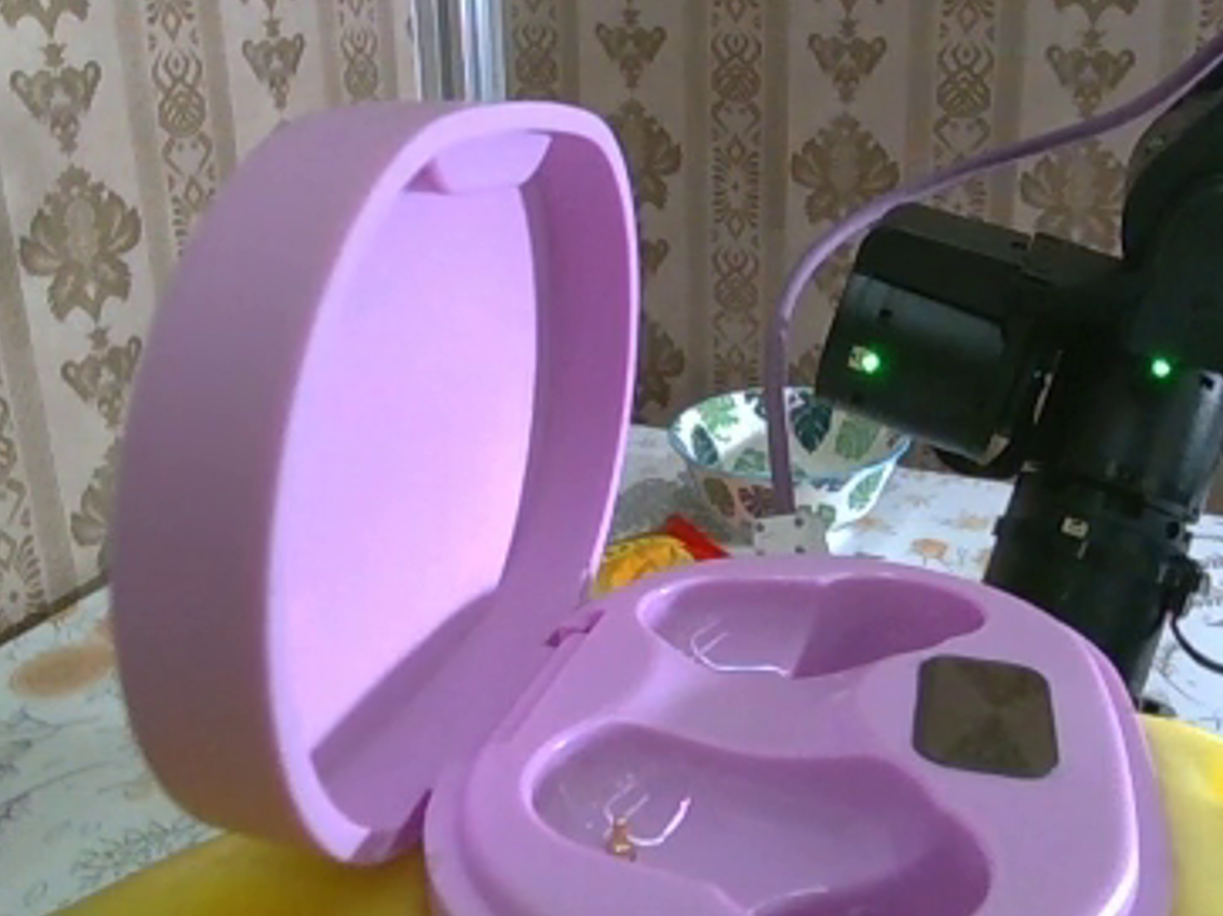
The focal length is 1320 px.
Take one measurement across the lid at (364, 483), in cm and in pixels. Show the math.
Real size ≈ 3.7 cm
Opposite edges: (290, 839), (445, 105)
Size in the image = √((445 - 290)² + (839 - 105)²) = 750 px
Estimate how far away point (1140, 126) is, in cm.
71.5
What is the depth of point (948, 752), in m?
0.07
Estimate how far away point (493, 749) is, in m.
0.07
